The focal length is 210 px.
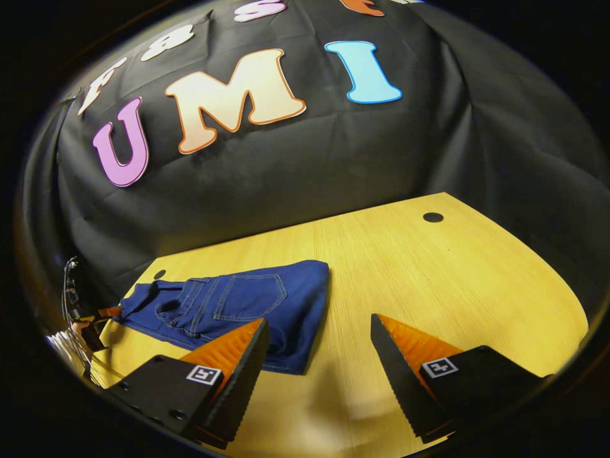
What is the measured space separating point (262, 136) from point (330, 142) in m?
0.183

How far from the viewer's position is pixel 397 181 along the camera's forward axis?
57.1 centimetres

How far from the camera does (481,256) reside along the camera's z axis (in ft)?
0.941

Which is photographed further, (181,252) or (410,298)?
(181,252)

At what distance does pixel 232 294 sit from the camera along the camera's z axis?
344 millimetres

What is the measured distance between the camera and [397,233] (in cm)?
44.2

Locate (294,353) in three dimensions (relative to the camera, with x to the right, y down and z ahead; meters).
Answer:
(-0.016, 0.182, 0.217)

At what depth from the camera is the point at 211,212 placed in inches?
22.29

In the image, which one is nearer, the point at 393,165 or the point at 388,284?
the point at 388,284

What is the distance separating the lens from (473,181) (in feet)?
1.863

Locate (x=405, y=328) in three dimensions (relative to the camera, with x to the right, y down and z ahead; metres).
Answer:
(0.068, 0.077, 0.111)

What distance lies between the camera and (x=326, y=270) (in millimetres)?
362

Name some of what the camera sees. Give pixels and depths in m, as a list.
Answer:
- wooden table (432, 280): 0.289 m

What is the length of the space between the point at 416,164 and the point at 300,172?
37.2 cm

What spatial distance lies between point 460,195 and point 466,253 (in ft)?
1.451

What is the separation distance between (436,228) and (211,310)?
527mm

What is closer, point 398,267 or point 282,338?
point 282,338

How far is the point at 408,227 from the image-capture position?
1.488ft
